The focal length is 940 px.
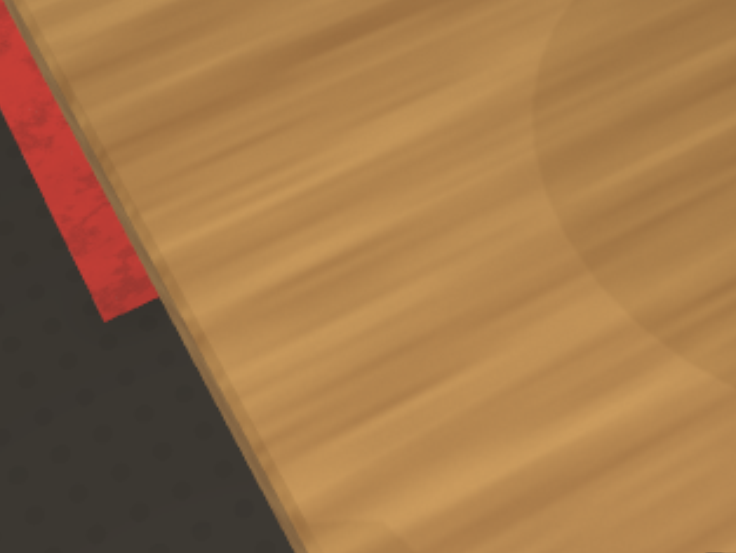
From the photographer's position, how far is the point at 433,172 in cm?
18.5

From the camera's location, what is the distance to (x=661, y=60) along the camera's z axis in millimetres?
201

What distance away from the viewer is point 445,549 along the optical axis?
0.151 m

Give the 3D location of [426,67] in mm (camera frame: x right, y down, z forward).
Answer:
(12, -43, 197)

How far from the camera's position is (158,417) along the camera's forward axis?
989mm

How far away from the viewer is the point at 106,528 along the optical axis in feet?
3.053

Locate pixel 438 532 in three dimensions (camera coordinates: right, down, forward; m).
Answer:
(0.012, 0.042, 0.152)

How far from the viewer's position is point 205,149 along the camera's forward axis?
185 mm

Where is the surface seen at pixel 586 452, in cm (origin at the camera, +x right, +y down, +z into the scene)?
(3.7, 3.0, 16.0)

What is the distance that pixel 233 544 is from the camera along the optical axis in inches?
36.60

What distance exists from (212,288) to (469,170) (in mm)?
55

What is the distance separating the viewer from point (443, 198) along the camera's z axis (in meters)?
0.182

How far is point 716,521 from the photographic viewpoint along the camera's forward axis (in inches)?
6.12
